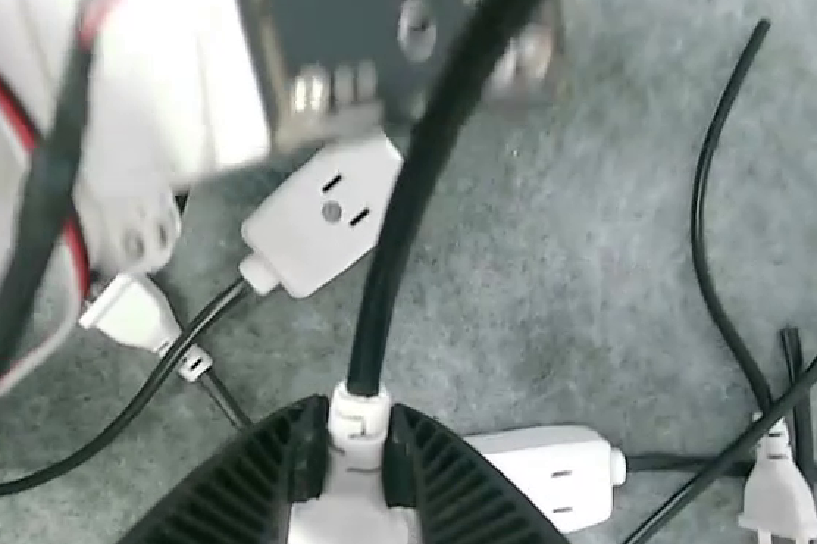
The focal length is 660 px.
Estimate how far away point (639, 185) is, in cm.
21.0
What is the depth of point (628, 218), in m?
0.21
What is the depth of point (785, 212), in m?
0.21
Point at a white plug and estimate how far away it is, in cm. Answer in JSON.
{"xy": [316, 225], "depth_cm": 19.6}
